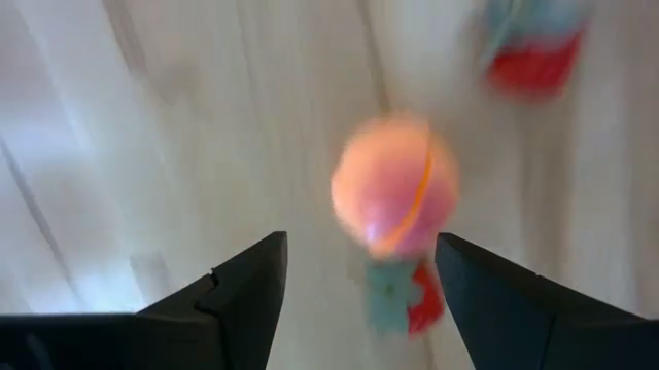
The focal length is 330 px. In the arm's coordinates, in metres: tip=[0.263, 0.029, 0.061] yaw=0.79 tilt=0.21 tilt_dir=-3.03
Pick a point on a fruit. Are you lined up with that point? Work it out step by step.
Fruit: at (394, 184)
Where the gripper would land: (367, 225)
Error right in the picture ≈ 0.010 m
Error up in the picture ≈ 0.017 m
Picture right, in the arm's axes = (cos(yaw), sin(yaw)) = (cos(0.79), sin(0.79)) = (0.704, 0.710)
Picture up, in the arm's axes = (-sin(yaw), cos(yaw)) = (-0.710, 0.704)
Move = error right * picture right + error up * picture up = 0.010 * (0.704, 0.710) + 0.017 * (-0.710, 0.704) = (-0.005, 0.019) m
Target = tip + move = (0.263, 0.029) + (-0.005, 0.019) = (0.258, 0.048) m
Distance to move = sqrt((-0.005)^2 + 0.019^2) = 0.01965 m
Lined up (within 0.02 m)? 0.01965 < 0.02, so yes
